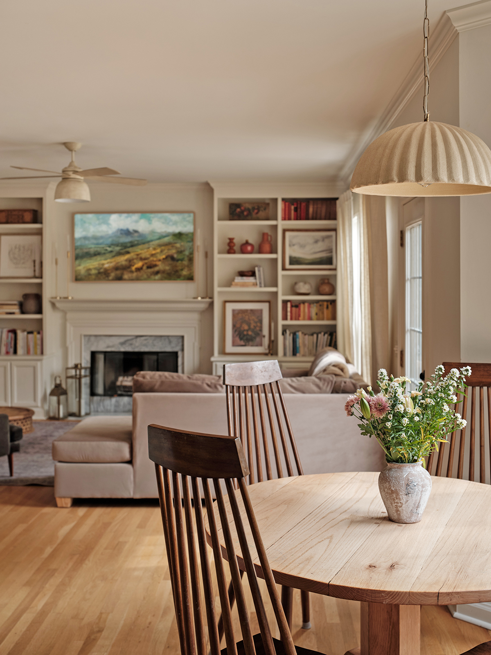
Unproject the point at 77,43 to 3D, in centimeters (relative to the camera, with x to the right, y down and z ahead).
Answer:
(-86, -146, 285)

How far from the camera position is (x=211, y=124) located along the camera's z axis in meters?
4.20

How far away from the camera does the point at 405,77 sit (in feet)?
10.8

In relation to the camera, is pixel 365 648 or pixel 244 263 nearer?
pixel 365 648

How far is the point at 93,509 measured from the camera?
3.63 meters

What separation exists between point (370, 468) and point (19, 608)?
2.11 m

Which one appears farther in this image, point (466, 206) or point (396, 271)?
point (396, 271)

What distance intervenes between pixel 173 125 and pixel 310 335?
122 inches

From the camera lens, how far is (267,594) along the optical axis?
255 centimetres

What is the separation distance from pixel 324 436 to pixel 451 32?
7.50ft

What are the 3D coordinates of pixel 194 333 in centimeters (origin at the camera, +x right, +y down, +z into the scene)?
(-61, 7, 667)

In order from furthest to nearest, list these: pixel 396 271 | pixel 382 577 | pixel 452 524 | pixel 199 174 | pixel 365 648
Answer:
pixel 199 174 > pixel 396 271 > pixel 365 648 > pixel 452 524 > pixel 382 577

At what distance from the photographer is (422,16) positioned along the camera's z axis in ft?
8.41

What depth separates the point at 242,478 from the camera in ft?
3.15

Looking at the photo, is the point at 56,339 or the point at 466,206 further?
the point at 56,339

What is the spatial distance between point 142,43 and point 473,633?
3.12 metres

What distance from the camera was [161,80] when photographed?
3.35m

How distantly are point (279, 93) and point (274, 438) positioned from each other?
2.38 meters

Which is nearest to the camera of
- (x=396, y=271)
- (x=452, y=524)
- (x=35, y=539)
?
(x=452, y=524)

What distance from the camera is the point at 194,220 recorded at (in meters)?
6.62

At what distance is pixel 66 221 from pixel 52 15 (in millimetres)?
4316

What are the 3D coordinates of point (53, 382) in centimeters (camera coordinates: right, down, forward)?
(-228, 65, 660)

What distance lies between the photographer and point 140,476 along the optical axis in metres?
3.59
